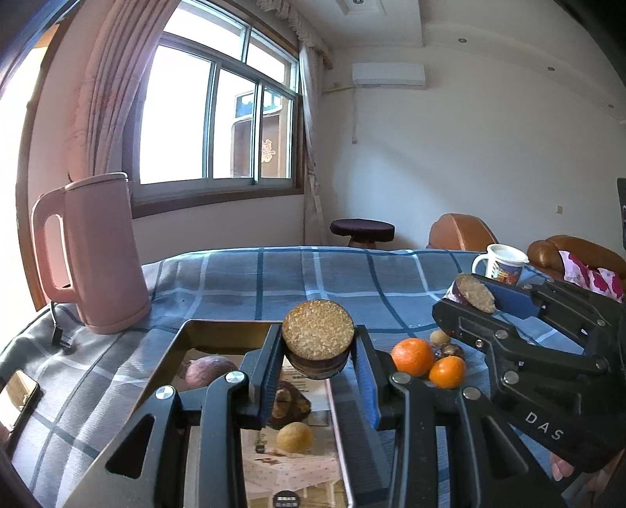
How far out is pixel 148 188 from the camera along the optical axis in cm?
93.7

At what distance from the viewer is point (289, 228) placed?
228.5cm

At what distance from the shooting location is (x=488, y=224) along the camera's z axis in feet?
6.662

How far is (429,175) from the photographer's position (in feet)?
7.061

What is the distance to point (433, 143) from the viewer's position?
2.017m

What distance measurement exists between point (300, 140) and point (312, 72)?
0.780 meters

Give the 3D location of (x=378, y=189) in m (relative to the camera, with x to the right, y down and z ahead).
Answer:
(0.681, -0.859, 2.422)

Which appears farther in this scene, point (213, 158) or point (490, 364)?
point (213, 158)

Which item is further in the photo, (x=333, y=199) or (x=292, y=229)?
(x=333, y=199)

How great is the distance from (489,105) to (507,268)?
2.575 metres

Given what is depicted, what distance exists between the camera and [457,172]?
79.26 inches

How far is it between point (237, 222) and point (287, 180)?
0.880 m

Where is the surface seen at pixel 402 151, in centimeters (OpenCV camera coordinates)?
(90.9, -123.5, 218.5)

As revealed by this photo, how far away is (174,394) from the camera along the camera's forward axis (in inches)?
2.48

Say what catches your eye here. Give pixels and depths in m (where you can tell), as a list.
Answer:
- purple-brown fruit (209,369): 0.167 m
- blue checked tablecloth (352,281): 0.418 m
- small yellow fruit (294,436): 0.140 m
- pink kettle (98,254)
- gold tray (219,324): 0.241 m

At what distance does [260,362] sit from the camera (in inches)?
3.36

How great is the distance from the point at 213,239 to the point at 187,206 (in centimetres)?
29.1

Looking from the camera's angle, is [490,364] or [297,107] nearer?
[490,364]
